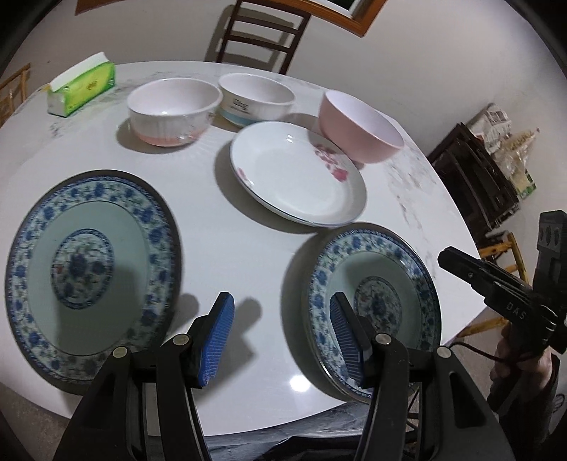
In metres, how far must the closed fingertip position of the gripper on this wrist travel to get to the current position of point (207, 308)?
0.067

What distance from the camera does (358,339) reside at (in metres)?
0.077

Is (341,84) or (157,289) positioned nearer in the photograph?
(157,289)

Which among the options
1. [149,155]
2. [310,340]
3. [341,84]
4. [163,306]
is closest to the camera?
[163,306]

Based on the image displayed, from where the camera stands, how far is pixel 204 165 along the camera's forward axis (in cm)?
22.7

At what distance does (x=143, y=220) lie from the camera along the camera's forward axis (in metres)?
0.160

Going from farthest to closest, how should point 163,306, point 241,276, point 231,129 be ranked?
point 231,129
point 241,276
point 163,306

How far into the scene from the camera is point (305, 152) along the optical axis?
287 mm

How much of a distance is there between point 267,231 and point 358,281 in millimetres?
106

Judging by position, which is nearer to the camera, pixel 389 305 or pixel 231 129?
pixel 389 305

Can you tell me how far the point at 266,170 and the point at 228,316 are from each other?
18.5cm

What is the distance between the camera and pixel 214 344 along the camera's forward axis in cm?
8.1

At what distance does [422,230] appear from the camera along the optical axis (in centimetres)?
32.6

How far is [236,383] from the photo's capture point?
0.448 feet

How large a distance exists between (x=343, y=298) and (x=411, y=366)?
0.052m

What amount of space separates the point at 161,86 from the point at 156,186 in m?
0.149

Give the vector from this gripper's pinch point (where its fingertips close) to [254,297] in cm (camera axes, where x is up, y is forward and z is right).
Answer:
(-1.2, 4.6, -2.3)

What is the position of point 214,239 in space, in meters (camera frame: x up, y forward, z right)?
(0.002, 0.189, -0.061)

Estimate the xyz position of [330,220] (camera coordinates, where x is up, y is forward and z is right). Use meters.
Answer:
(0.022, 0.232, 0.052)

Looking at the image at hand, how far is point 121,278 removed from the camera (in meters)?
0.135

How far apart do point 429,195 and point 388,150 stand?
0.820ft

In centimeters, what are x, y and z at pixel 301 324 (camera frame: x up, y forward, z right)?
(-7.2, 17.8, 1.6)

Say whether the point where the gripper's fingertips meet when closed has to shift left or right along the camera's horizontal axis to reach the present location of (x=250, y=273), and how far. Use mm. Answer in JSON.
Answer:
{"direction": "left", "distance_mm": 27}

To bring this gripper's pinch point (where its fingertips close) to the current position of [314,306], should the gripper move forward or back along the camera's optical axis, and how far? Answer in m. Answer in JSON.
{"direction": "forward", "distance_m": 0.040}

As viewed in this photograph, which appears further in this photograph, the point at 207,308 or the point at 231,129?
the point at 231,129

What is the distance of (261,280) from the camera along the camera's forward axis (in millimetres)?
185

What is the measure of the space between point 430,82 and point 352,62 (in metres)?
0.698
